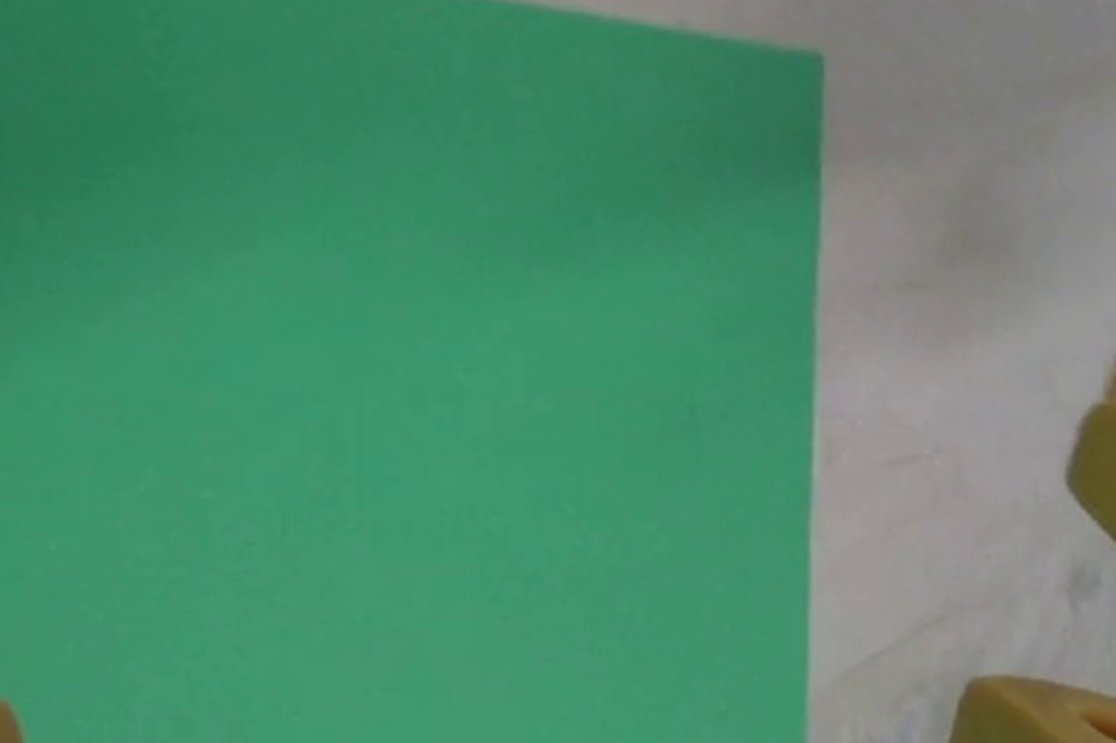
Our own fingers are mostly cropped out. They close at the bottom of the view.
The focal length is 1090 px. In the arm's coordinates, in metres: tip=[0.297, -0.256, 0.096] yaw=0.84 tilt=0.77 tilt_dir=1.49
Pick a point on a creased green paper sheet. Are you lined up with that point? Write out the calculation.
Creased green paper sheet: at (327, 340)
Going straight down, the gripper lands at: (137, 562)
Offset right in the image ≈ 0.031 m
Offset up in the image ≈ 0.032 m
Image right, in the arm's axes = (cos(yaw), sin(yaw)) = (cos(0.84), sin(0.84)) = (0.667, 0.745)
Image up, in the arm's axes = (-sin(yaw), cos(yaw)) = (-0.745, 0.667)
Move = offset right × image right + offset up × image up = 0.031 × (0.667, 0.745) + 0.032 × (-0.745, 0.667) = (-0.003, 0.044) m
Target = tip + move = (0.297, -0.256) + (-0.003, 0.044) = (0.294, -0.212) m
Distance to move = √((-0.003)² + 0.044²) = 0.044 m
Lined up (within 0.02 m)? 0.044 ≥ 0.02, so no
